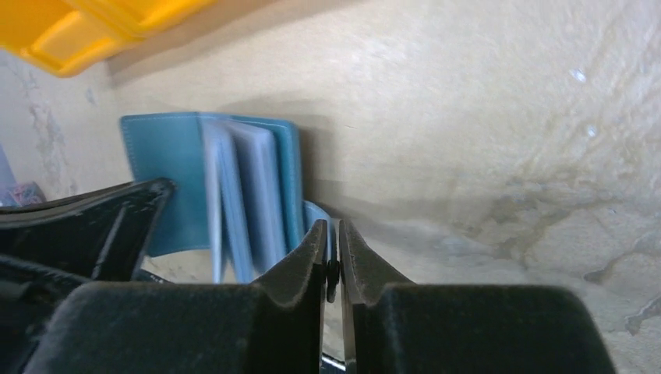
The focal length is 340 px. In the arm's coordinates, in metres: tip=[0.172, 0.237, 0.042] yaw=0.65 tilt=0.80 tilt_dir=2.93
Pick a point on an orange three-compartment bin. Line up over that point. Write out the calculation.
Orange three-compartment bin: pixel (62, 34)
Spot straight below the gripper: (367, 205)
Error right in the picture ≈ -0.187 m
Error up in the picture ≈ 0.089 m
Picture right, in the arm's axes = (cos(yaw), sin(yaw)) = (cos(0.65), sin(0.65)) = (0.796, 0.605)
Picture up, in the arm's axes = (-sin(yaw), cos(yaw)) = (-0.605, 0.796)
Move = error right * picture right + error up * picture up = -0.187 * (0.796, 0.605) + 0.089 * (-0.605, 0.796) = (-0.203, -0.042) m
Goal = tip + move = (0.172, 0.237) + (-0.203, -0.042) = (-0.031, 0.195) m
Distance to move = sqrt((-0.203)^2 + (-0.042)^2) = 0.207 m
Lined up to begin with (within 0.02 m)? 0.207 >= 0.02, so no
